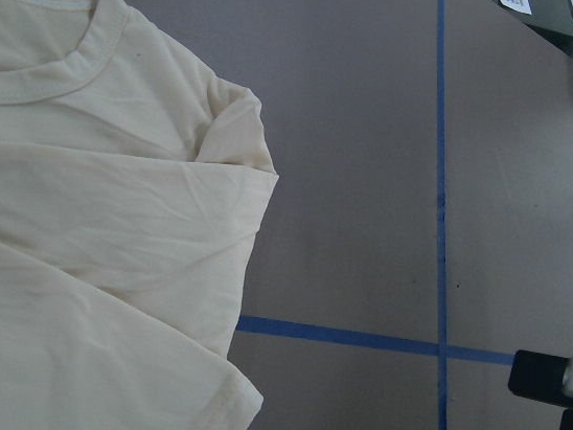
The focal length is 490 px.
depth of the spot at pixel (463, 12)
Answer:
21.1 inches
Which has the larger depth value, the spot at pixel (242, 104) or the spot at pixel (311, 128)?
Answer:
the spot at pixel (311, 128)
How far is the spot at pixel (116, 107) from me, looking through this camera?
Answer:
11.3 inches
Depth to the spot at pixel (52, 422), please.
Answer:
8.9 inches
